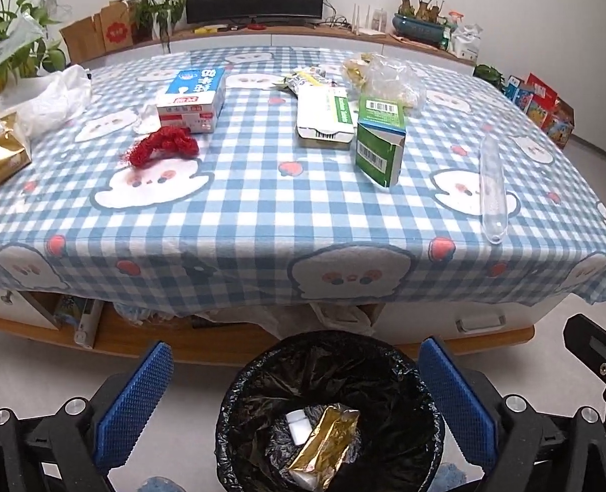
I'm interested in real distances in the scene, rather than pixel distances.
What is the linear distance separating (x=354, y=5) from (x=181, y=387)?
6.143ft

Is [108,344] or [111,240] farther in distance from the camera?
[108,344]

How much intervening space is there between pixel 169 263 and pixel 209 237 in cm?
4.4

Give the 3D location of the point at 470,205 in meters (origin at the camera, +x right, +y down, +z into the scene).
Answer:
(0.171, -0.043, 0.278)

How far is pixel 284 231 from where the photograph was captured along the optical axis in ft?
0.771

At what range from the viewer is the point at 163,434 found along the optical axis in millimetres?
490

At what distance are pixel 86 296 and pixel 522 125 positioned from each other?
77.3 centimetres

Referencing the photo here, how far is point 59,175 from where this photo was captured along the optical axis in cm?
27.6

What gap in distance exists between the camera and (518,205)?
28.9 centimetres

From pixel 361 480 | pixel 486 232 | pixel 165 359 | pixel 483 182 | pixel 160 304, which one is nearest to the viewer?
pixel 165 359

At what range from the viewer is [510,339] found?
497 millimetres

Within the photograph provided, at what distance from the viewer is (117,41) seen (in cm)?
114.1

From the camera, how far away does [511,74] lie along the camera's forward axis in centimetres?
154.9

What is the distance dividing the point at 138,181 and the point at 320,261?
194mm

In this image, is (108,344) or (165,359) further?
(108,344)

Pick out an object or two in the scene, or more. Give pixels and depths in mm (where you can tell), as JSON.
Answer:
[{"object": "blue-white carton", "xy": [192, 98], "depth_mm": 302}, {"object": "white-green box", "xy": [325, 113], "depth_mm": 323}, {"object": "checked tablecloth", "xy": [246, 210], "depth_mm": 248}, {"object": "green box", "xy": [379, 141], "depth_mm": 246}, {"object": "black-lined trash bin", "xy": [417, 380]}, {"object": "gold wrapper", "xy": [325, 445], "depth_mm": 467}]

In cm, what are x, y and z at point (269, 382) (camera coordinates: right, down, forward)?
(-4.6, 19.0, 39.6)

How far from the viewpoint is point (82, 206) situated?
24.3 centimetres
